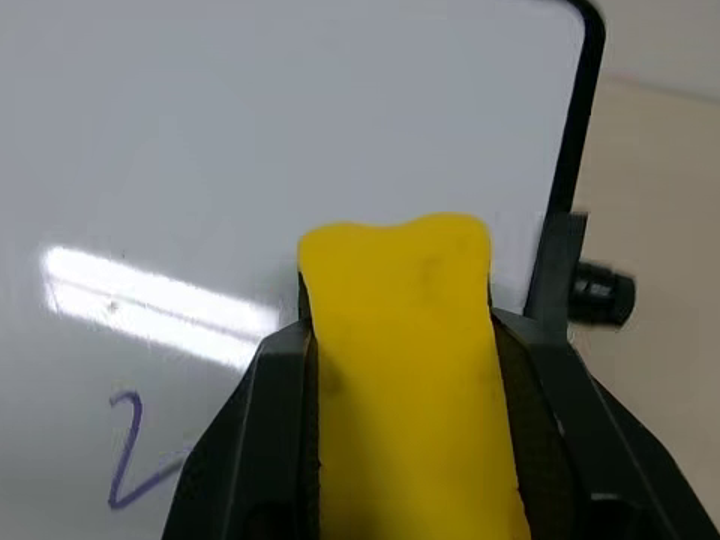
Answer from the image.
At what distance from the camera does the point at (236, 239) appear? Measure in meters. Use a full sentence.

The z-distance from the camera to the point at (236, 239) is 0.121 m.

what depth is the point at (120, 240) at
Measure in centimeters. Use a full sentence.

The point at (120, 240) has a depth from the camera of 12.1 cm.

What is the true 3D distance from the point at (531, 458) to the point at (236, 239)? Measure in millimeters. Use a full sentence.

From the point at (531, 458) to the point at (236, 239) it is 72 mm.

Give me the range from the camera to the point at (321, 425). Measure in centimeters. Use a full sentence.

The point at (321, 425) is at a depth of 9.0 cm.

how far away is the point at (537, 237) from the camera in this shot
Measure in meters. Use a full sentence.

The camera sees the point at (537, 237) at a depth of 0.122 m.

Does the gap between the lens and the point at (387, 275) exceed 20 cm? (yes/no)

no

